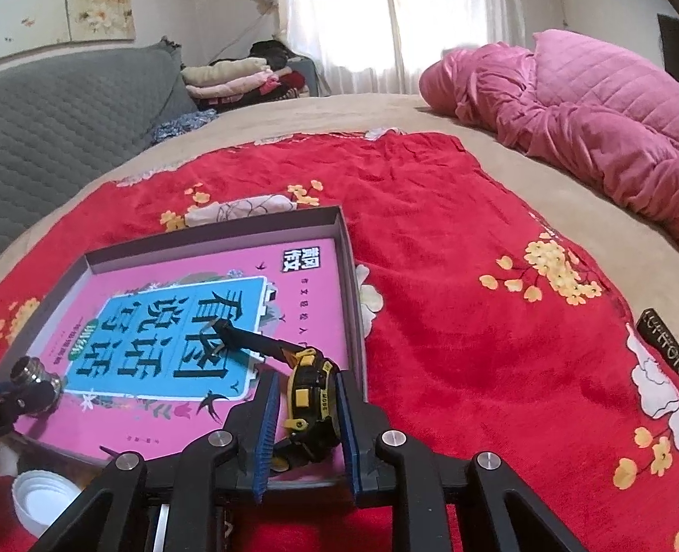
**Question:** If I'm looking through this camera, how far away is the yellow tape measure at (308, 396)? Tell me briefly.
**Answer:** 0.110 m from the camera.

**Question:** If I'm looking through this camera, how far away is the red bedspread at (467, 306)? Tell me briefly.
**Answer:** 0.201 m from the camera.

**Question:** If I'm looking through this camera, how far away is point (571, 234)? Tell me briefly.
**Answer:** 0.299 m from the camera.

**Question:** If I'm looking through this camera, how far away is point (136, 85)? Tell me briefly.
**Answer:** 1.014 m from the camera.

